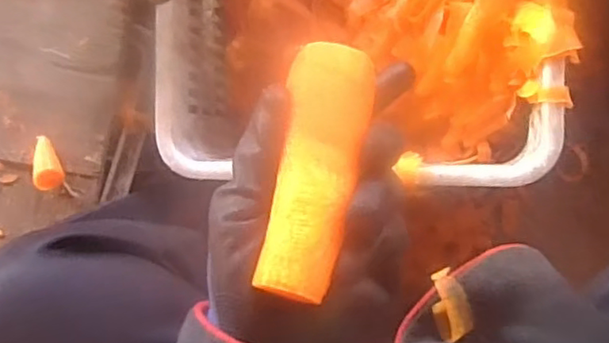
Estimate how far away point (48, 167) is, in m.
0.536
